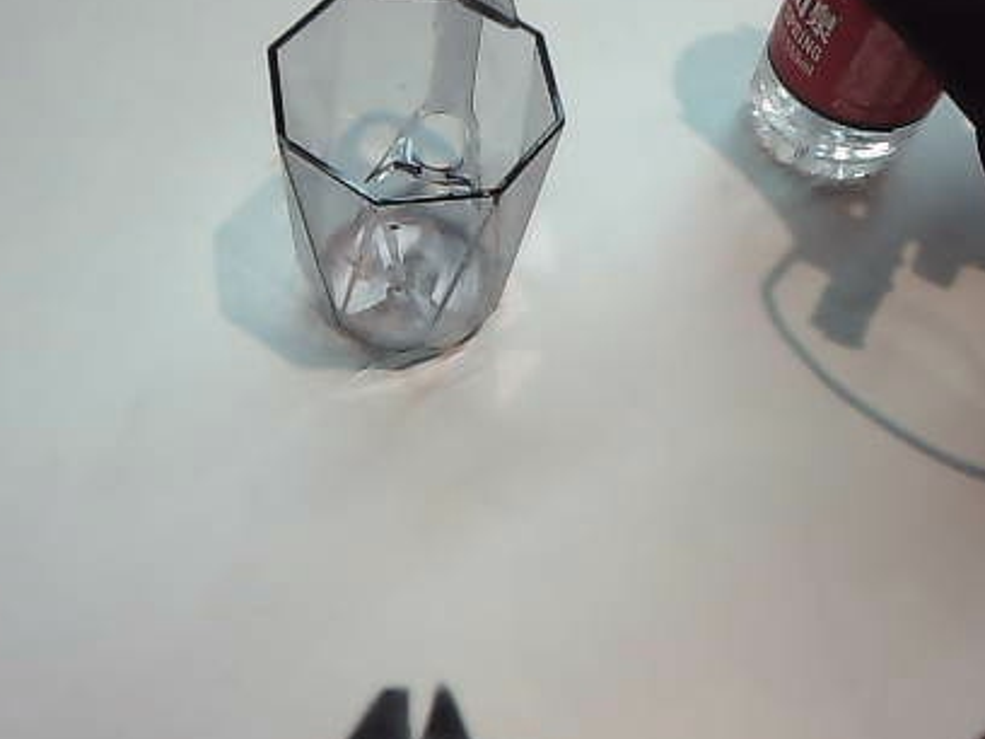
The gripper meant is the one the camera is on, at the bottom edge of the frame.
Prompt: Along the approach direction, how far must the gripper still advance to reach the bottle located at (865, 51) in inches?
Response: I'd say 11.8 in.

Prompt: Which side would I find the bottle located at (865, 51) on relative to my fingers, left or right?
Response: Easy: right.

